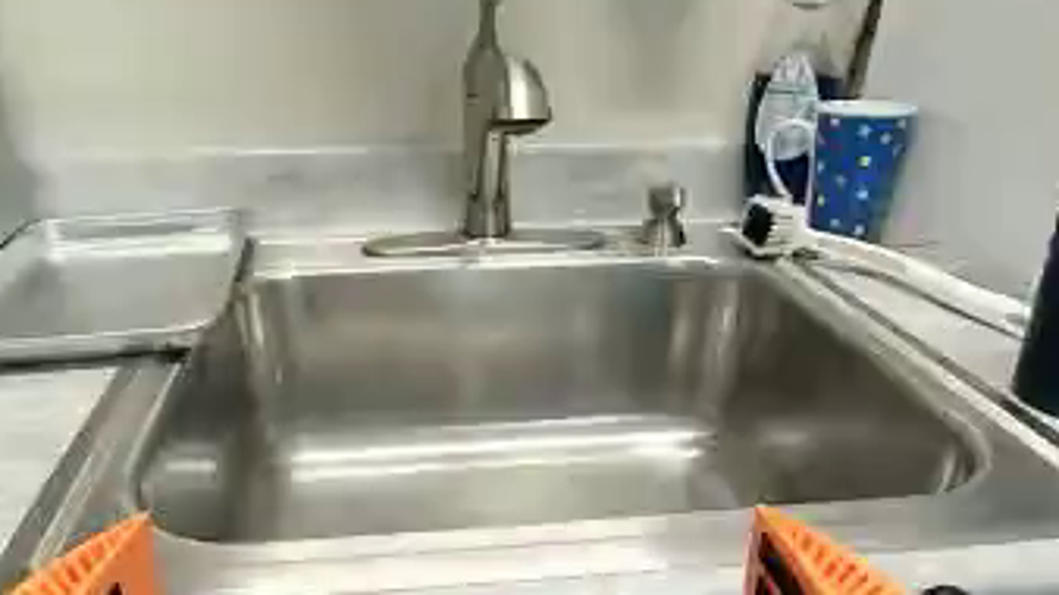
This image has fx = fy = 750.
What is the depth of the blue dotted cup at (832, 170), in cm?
72.1
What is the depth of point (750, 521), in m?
0.41
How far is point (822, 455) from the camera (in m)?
0.65
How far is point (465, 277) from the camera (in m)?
0.77
